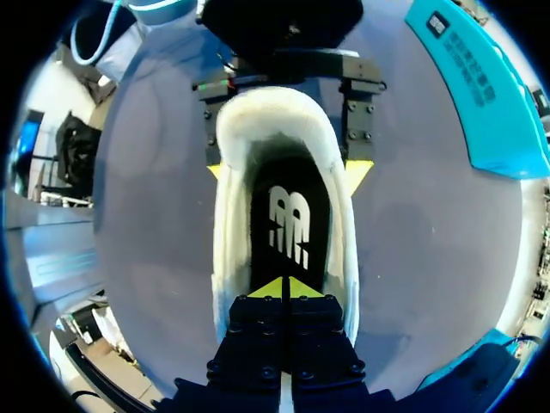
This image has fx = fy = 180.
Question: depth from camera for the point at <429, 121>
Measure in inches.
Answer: approximately 6.2 in

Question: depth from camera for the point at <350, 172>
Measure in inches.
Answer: approximately 4.8 in

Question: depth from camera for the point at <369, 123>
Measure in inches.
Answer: approximately 4.2 in

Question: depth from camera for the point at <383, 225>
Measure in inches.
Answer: approximately 6.5 in

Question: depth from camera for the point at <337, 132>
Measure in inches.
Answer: approximately 6.5 in

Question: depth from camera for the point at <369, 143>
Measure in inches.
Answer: approximately 4.4 in

